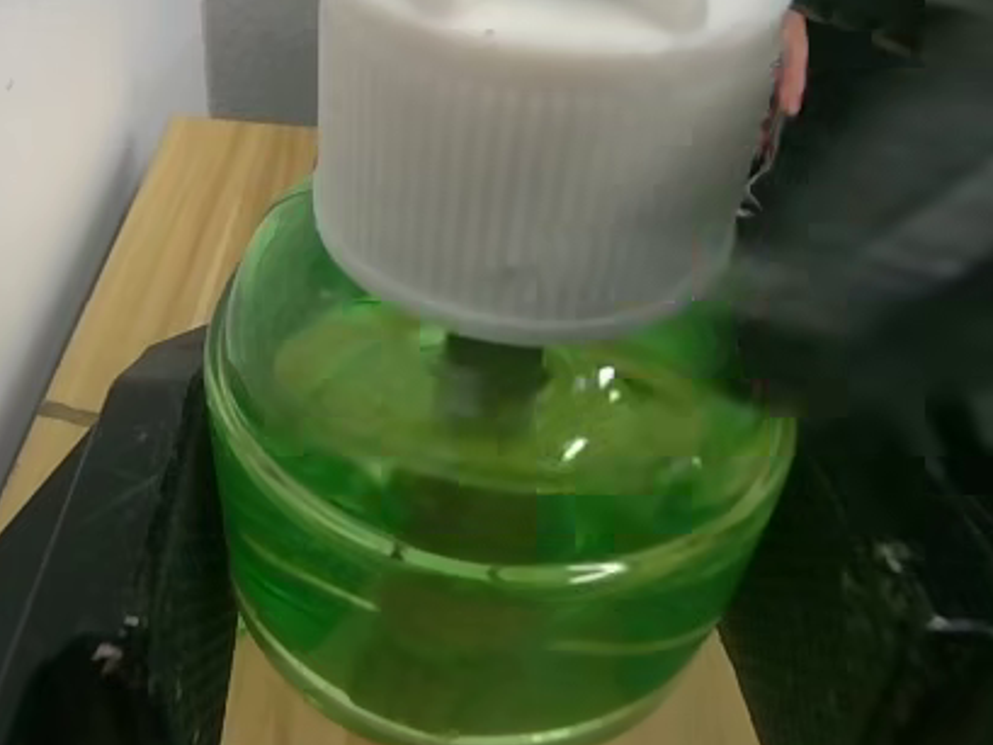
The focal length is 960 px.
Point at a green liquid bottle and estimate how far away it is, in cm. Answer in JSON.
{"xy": [491, 539], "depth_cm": 6.0}
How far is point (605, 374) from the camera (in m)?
0.059
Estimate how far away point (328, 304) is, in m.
0.063
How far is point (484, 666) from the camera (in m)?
0.065
